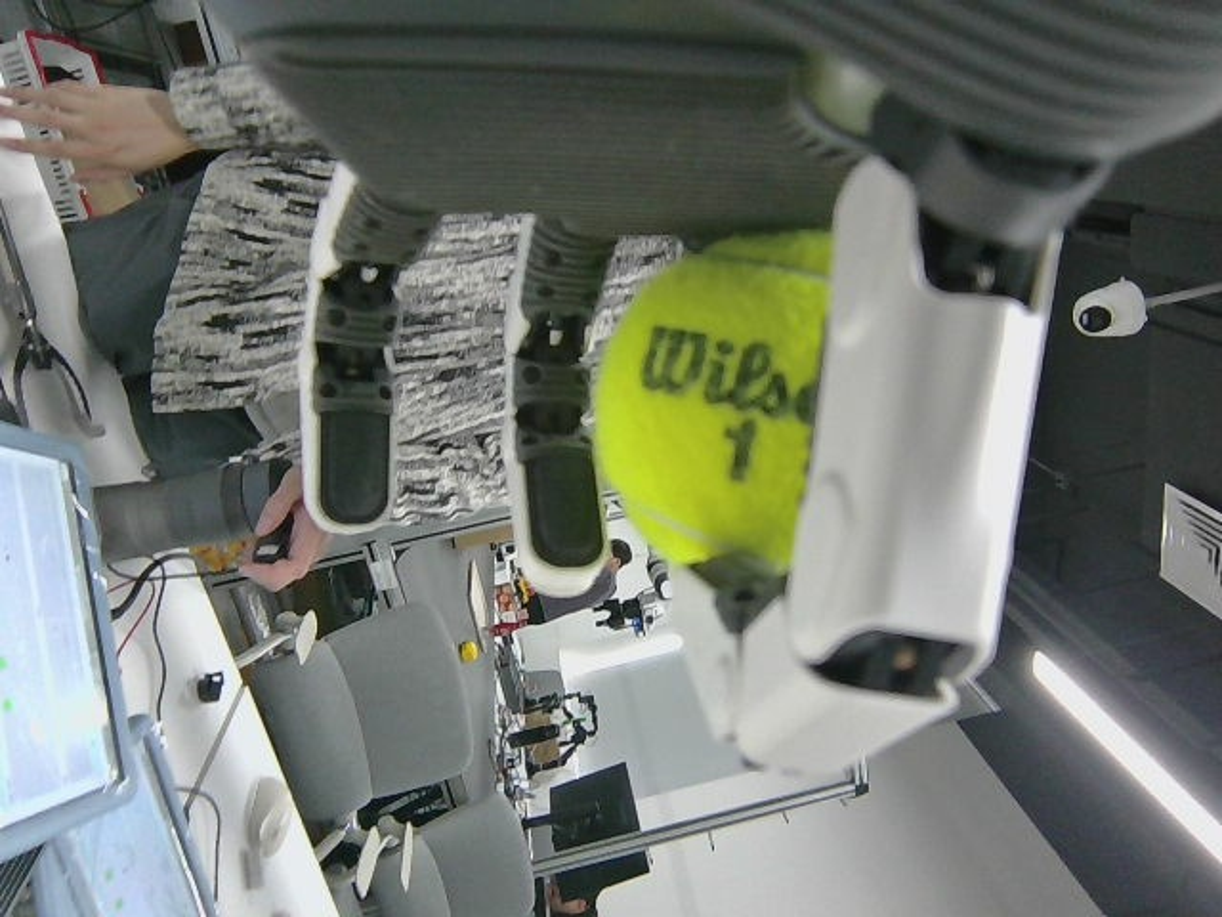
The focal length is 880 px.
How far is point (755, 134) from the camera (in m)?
0.085
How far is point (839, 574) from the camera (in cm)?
7.4
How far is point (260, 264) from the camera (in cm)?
96.1
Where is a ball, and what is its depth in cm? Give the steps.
Location: (716, 449)
Edges: (685, 564), (724, 242)
Apparent size = sqrt((724 - 685)**2 + (564 - 242)**2) = 324 px
Physical size ~ 3.9 cm
Distance = focal length * physical size / apparent size = 880 * 3.9 / 324 = 10.6 cm
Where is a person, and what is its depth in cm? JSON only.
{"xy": [212, 268], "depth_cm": 95.5}
